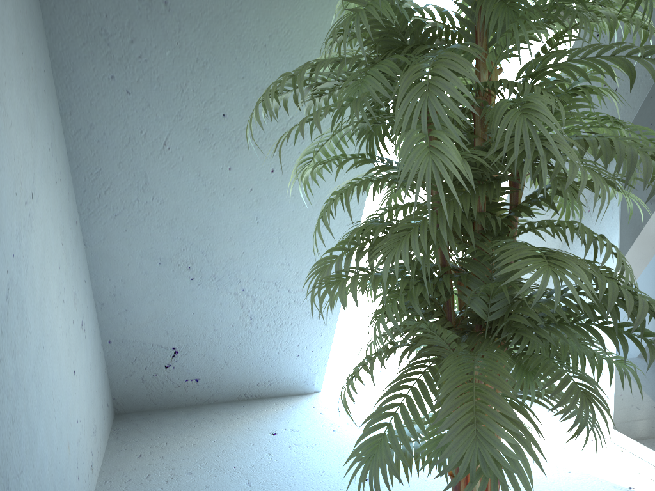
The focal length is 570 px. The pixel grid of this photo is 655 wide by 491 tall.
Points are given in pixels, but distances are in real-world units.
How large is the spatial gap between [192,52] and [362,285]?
1.06 metres

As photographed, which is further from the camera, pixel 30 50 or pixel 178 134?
pixel 178 134

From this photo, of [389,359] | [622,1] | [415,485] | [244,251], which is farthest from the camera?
[389,359]

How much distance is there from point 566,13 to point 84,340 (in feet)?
6.23

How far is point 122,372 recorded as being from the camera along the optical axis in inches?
109

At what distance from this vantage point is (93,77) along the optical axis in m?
1.78

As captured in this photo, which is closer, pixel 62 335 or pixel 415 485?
pixel 62 335

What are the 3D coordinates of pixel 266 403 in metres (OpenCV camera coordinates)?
(-0.33, 0.87, 3.10)

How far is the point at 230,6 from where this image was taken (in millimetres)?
1726

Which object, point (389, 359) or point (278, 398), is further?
point (389, 359)

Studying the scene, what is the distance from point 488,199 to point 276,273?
138 centimetres

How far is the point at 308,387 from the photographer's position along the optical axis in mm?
3195

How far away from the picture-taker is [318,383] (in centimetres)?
321

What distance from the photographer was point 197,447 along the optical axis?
258cm

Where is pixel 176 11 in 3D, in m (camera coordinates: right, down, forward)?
(-0.45, -0.70, 1.70)

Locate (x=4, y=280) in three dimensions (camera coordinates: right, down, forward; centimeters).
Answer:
(-67, 7, 118)

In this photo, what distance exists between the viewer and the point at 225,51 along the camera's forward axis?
1816 millimetres

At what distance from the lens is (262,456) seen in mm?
2485

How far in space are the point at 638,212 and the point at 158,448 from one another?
2.33m

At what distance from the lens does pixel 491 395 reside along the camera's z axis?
3.30 ft

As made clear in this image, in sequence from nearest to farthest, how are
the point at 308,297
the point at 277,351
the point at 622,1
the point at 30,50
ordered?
the point at 622,1 → the point at 30,50 → the point at 308,297 → the point at 277,351

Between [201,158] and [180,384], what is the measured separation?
1.39m

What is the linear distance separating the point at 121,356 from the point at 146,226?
0.82 metres
